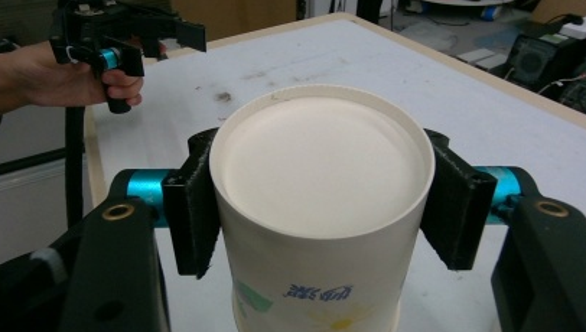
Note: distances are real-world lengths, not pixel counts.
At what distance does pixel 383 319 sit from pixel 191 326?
0.17 meters

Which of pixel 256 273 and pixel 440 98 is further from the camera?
pixel 440 98

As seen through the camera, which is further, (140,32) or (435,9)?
(435,9)

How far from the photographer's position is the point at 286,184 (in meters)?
0.08

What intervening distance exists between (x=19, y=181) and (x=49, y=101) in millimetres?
1185

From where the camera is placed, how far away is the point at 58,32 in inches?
9.83

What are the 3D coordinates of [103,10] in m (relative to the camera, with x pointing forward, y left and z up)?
(0.294, 0.180, 0.147)

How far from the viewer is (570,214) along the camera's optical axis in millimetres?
66

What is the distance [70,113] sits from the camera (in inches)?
14.57

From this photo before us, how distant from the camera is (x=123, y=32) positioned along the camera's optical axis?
31.0 cm

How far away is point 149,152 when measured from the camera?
35.8cm

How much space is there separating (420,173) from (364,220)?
0.02m

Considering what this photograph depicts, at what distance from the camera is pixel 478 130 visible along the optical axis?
37.2 centimetres

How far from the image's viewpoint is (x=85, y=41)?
0.811 feet

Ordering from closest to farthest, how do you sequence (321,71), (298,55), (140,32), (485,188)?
(485,188) < (140,32) < (321,71) < (298,55)

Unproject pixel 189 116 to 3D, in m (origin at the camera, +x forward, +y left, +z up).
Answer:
(0.410, 0.135, 0.065)

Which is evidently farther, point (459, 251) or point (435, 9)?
point (435, 9)

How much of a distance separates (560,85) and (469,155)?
1523 mm

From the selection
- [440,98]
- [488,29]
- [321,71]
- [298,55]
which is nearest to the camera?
[440,98]

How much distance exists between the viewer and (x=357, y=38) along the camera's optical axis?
589 mm

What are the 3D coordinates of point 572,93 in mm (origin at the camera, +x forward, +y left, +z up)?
(1434, -1274, 333)

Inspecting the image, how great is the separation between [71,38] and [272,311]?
29.4 cm

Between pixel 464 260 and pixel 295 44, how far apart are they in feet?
1.82
